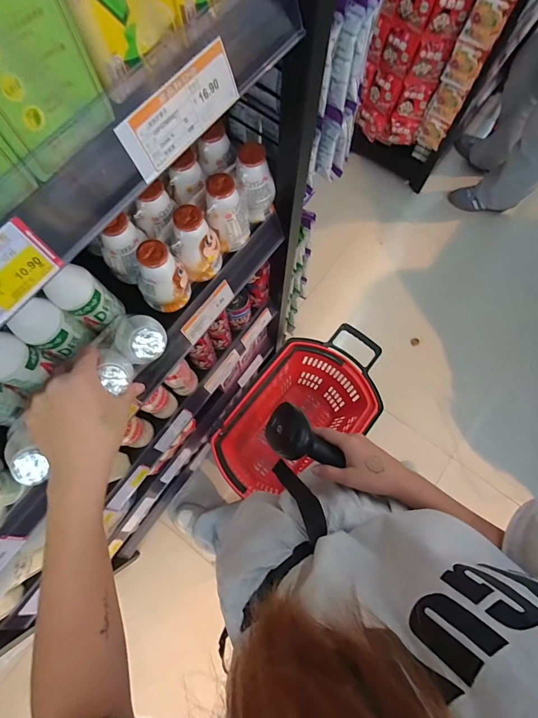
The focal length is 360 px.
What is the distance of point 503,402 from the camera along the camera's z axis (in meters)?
1.55

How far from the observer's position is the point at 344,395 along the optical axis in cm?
116.8

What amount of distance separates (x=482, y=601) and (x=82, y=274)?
43.8 cm

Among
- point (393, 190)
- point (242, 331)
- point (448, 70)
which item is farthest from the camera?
point (393, 190)

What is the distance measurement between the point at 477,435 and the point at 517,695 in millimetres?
1621

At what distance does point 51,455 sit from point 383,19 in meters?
1.50

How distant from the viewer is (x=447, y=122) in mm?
1282

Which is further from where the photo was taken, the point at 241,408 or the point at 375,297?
the point at 375,297

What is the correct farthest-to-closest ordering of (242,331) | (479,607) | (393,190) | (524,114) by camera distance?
(393,190) > (524,114) > (242,331) > (479,607)

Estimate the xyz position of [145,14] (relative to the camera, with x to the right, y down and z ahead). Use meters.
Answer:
(-0.073, -0.202, 0.212)

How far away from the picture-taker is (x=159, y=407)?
64.0cm

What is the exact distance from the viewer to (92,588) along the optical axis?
27.8cm

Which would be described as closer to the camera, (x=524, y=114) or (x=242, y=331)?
(x=242, y=331)

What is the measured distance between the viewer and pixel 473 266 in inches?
64.46

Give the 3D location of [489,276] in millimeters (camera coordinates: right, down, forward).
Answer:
(1009, -378, 1656)

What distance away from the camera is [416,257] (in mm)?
1606

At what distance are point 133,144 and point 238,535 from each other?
441mm

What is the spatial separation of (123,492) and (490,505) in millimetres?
1236

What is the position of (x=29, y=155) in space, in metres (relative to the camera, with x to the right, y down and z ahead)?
(-0.131, -0.111, 0.198)

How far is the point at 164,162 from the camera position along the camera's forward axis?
0.26m

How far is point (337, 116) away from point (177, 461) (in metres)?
0.83

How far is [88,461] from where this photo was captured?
0.952 ft

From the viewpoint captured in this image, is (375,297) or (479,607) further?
(375,297)
